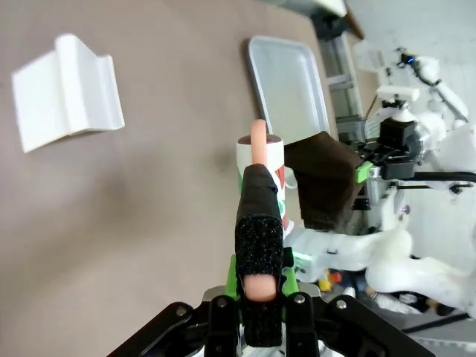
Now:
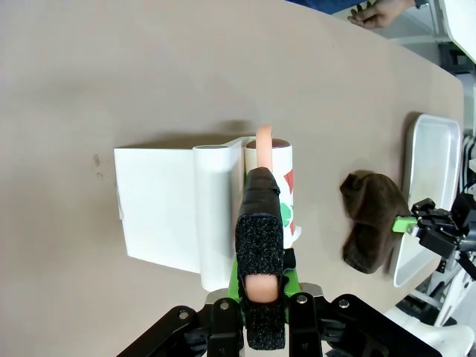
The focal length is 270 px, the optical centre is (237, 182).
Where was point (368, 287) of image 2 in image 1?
hidden
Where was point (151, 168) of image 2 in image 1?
[34, 75]
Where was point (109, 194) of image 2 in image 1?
[10, 109]
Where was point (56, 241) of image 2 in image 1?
out of view
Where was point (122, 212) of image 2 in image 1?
[18, 119]
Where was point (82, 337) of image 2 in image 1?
[0, 250]
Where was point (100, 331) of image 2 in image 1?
[13, 239]
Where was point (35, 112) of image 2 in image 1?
out of view
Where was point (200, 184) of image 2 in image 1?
[59, 59]
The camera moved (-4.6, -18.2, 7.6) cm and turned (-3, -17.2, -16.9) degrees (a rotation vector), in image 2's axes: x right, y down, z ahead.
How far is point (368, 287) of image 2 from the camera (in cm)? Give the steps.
In image 1: hidden, so can't triangulate
Estimated depth ≈ 47.5 cm
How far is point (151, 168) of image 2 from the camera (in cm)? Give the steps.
In image 1: (34, 75)
Lens distortion: too large to triangulate
Estimated depth ≈ 20.5 cm
